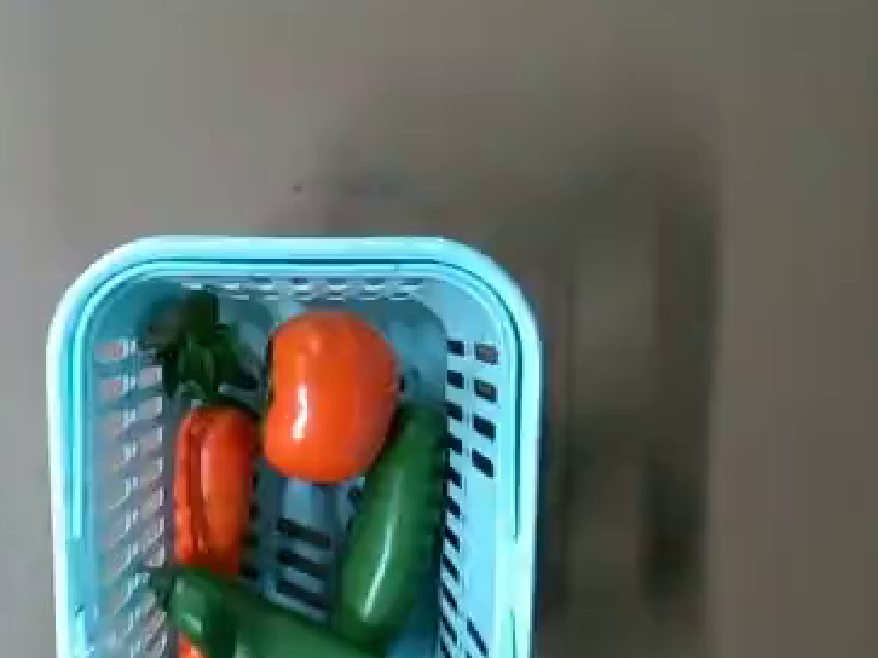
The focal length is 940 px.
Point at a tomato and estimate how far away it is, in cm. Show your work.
Pixel: (334, 364)
Endpoints: (323, 483), (340, 310)
Span in the image = sqrt((340 - 323)^2 + (483 - 310)^2) = 174 px
True span: about 8.7 cm
Distance from the camera = focal length * true span / span in the image = 940 * 8.7 / 174 = 47.0 cm
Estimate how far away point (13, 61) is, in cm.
49.9
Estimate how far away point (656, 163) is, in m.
0.510
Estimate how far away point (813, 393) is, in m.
0.530
